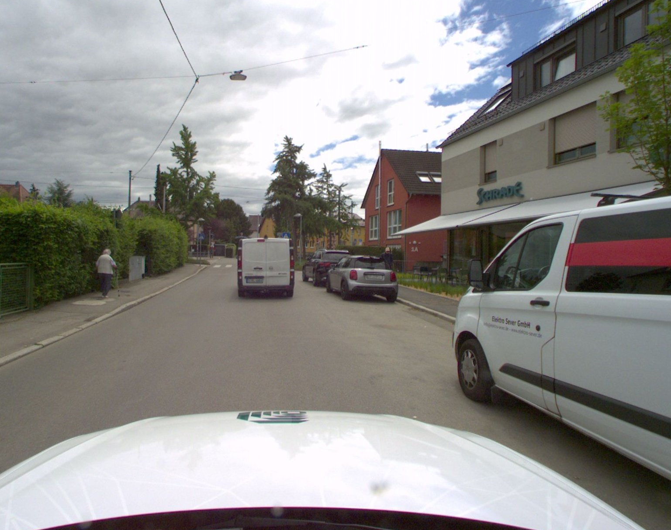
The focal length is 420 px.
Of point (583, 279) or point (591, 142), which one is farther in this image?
point (591, 142)

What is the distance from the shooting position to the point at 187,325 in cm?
830

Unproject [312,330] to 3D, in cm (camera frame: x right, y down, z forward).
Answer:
(-50, 122, 814)

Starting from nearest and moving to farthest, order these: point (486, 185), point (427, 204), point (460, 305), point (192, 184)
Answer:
point (460, 305)
point (486, 185)
point (427, 204)
point (192, 184)

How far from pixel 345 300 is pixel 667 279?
10.8 meters

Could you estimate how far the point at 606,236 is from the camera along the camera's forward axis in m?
3.33

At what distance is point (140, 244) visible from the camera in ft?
69.3

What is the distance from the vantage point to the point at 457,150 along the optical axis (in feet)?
71.9

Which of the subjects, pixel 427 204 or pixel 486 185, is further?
pixel 427 204

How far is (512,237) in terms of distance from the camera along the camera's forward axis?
177 inches

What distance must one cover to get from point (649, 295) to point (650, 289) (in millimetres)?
38

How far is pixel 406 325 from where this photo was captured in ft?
31.0

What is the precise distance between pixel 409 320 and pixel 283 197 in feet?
78.6

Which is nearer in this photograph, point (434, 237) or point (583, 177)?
point (583, 177)

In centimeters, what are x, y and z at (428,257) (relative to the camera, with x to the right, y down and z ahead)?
(659, -61, 3319)

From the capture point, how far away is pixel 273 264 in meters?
13.0

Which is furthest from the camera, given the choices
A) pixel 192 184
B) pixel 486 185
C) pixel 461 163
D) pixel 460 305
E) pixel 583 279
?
pixel 192 184

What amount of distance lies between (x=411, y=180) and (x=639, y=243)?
1224 inches

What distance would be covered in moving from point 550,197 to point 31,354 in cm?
1620

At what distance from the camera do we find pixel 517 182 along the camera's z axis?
59.0 feet

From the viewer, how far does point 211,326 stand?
8255 mm

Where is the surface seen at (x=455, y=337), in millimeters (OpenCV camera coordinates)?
(1321, 821, 5230)

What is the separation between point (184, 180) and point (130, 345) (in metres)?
36.6
